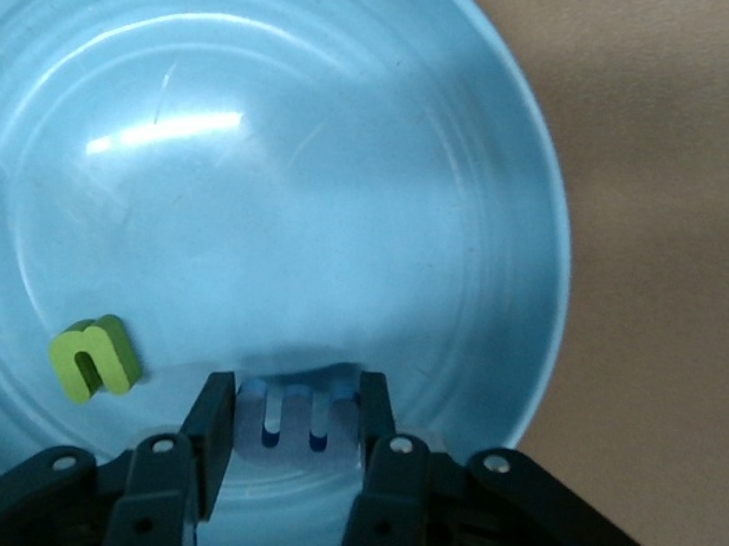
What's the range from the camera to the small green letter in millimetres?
161 millimeters from the camera.
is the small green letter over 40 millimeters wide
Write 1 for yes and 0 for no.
0
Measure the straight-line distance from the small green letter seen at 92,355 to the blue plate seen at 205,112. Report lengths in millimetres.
About 81 millimeters.
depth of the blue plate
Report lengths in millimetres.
The blue plate sits about 151 millimeters away.
